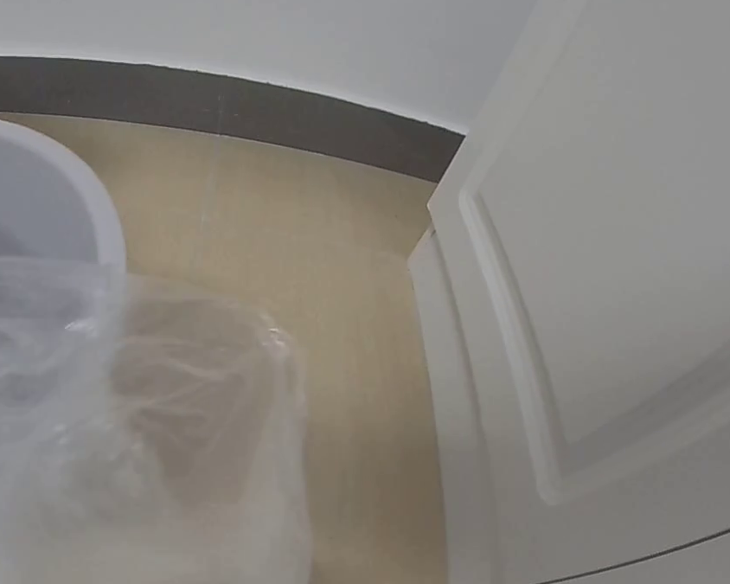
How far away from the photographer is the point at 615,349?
0.862ft

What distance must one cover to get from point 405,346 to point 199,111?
0.433 m

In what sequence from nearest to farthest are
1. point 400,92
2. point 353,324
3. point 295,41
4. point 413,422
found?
point 413,422 → point 353,324 → point 295,41 → point 400,92

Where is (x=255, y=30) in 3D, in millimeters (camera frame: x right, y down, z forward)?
(-120, -343, 541)

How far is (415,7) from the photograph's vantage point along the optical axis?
553mm

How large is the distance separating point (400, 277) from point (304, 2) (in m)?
0.363

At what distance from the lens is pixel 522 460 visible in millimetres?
307

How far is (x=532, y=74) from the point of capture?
0.376 m

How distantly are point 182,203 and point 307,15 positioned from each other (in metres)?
0.293

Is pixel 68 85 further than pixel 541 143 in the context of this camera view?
Yes

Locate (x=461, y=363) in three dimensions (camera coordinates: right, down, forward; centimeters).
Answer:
(9.0, 6.4, 42.4)

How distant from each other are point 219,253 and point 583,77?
1.240 feet

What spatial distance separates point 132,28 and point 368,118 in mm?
345

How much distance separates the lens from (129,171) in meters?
0.519

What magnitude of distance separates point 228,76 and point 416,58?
253 mm

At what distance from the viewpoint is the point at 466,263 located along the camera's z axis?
1.415 feet

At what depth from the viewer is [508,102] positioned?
0.407 metres

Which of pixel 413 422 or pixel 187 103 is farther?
pixel 187 103

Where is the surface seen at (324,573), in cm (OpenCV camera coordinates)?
(-2.0, 21.8, 31.3)

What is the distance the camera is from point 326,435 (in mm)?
392

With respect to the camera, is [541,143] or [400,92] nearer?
[541,143]

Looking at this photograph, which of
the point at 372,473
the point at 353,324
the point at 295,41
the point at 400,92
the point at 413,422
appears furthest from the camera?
the point at 400,92

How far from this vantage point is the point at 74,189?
153mm
